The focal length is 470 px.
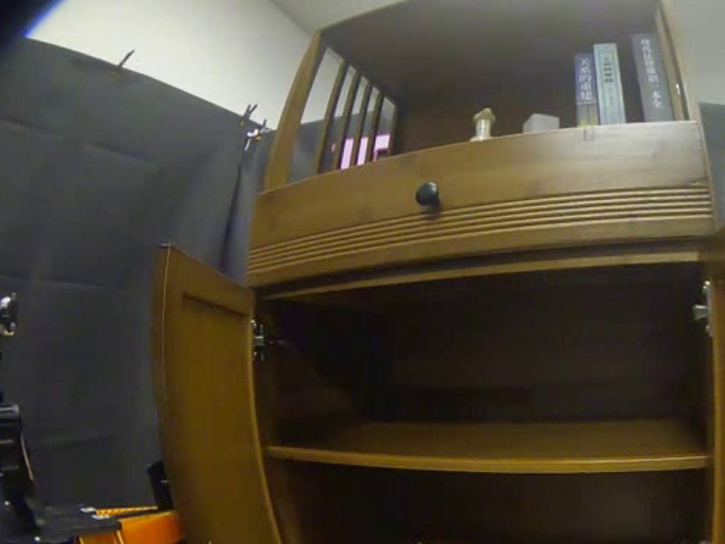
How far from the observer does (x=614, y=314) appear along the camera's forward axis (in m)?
0.68

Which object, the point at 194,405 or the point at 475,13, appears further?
the point at 475,13

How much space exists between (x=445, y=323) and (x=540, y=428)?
1.051 feet

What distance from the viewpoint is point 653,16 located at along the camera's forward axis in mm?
597

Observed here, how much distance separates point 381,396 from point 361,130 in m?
0.62

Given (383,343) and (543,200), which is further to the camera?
(383,343)

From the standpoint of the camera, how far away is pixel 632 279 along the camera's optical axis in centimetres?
46.5

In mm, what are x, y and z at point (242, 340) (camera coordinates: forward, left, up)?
(599, 164, -90)

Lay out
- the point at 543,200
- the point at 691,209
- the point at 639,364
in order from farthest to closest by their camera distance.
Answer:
1. the point at 639,364
2. the point at 543,200
3. the point at 691,209

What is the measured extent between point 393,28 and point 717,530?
3.407 ft

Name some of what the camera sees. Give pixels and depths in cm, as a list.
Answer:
- wooden shoe cabinet (481,196): 48.3 cm
- wooden shelf (496,446): 48.2 cm

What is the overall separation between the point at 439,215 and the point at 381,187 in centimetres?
9.7

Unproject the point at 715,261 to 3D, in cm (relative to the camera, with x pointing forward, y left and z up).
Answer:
(30.3, -28.6, 2.2)

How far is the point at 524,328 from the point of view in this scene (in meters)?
0.76

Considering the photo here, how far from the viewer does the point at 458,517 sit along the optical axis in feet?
2.47

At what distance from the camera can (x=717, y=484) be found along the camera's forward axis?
277mm

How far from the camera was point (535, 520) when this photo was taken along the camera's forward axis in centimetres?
67.7

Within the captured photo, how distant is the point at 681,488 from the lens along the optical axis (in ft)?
1.81
